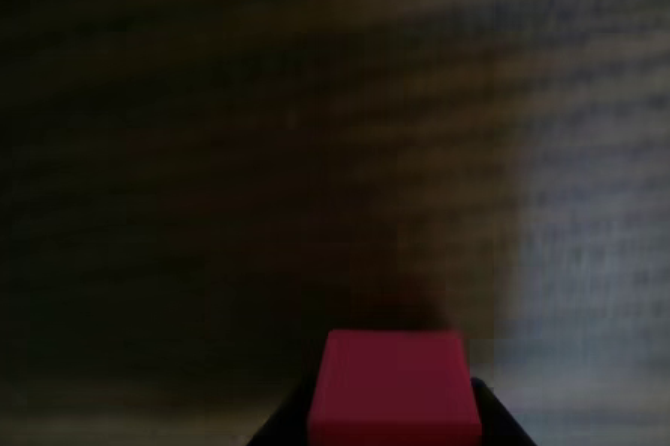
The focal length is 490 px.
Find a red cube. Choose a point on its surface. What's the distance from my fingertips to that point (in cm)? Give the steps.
Where the fingertips would meet: pixel (389, 405), depth ≈ 9.7 cm
Red cube: pixel (392, 421), depth ≈ 7.4 cm
Forward = object depth - fingertip depth = 7.4 - 9.7 = -2.3 cm
Right of the fingertips ≈ 0.0 cm
Down from the fingertips ≈ -0.6 cm
Distance = √(forward² + right² + down²) = √((-2.3)² + 0.0² + (-0.6)²) = 2.4 cm
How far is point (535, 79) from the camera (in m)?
0.09
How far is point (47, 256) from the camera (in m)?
0.10
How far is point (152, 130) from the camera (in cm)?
9.2
